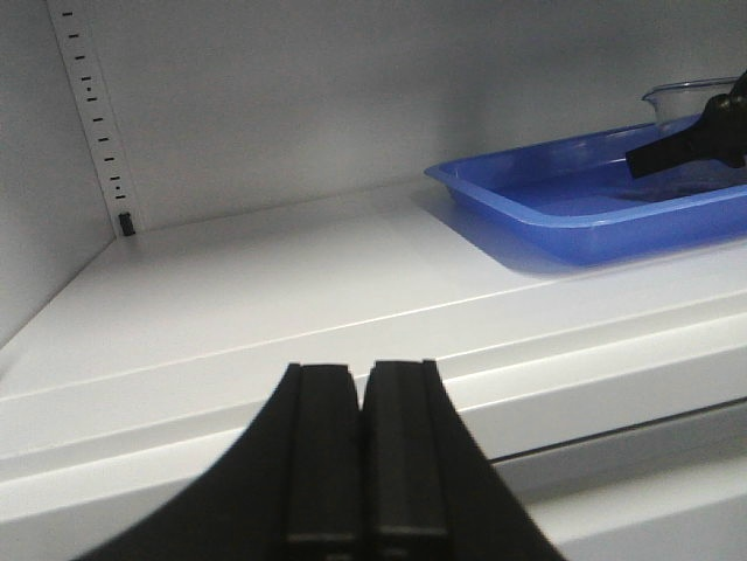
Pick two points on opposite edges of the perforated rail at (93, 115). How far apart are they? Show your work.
True size ≈ 2.9 cm
Edges: (82, 119), (111, 111)
Size in pixels = √((111 − 82)² + (119 − 111)²) = 30 px
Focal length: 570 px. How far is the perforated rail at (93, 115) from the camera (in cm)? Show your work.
Distance = focal length × true size / size in pixels = 570 × 2.9 / 30 = 55.1 cm
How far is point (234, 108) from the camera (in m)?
0.588
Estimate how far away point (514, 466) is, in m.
0.228
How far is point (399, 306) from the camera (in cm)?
30.2
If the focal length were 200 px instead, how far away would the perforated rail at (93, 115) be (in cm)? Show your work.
Distance = focal length × true size / size in pixels = 200 × 2.9 / 30 = 19.3 cm
